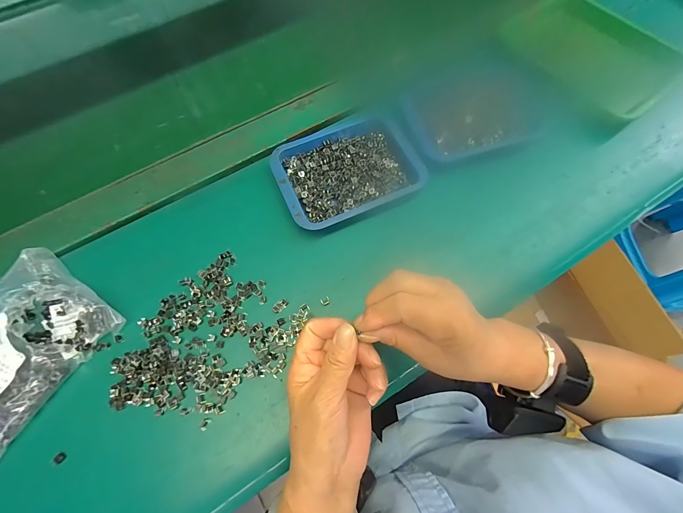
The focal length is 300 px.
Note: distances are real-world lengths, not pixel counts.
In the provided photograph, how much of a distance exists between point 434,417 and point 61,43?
74.2cm

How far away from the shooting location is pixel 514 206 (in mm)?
349

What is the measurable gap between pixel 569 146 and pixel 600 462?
1.219ft

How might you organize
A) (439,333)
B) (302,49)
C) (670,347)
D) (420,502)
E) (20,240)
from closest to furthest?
(439,333), (420,502), (20,240), (302,49), (670,347)

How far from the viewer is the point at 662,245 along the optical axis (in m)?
1.206

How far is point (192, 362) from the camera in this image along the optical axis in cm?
28.4

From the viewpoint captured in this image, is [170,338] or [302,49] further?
[302,49]

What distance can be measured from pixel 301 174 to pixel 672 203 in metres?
1.377

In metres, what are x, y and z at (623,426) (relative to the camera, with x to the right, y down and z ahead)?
(0.224, 0.135, 0.241)

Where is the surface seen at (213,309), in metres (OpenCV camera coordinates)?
(-0.128, 0.053, 0.304)

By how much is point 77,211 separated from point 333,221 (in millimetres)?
290

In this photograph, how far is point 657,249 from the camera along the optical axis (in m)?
1.240

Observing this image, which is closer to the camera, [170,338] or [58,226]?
[170,338]

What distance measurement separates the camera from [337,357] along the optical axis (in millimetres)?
223

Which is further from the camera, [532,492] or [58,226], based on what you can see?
[58,226]

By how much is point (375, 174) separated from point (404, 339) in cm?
20.3

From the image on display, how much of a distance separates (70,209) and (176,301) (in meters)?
0.171

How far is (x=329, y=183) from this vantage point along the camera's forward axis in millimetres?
353

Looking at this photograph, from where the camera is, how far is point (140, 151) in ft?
1.250

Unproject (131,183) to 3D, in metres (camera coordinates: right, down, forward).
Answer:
(-0.247, -0.086, 0.357)

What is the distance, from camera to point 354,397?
0.250 m

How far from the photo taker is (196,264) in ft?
1.069

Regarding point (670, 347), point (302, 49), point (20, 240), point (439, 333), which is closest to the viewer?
point (439, 333)
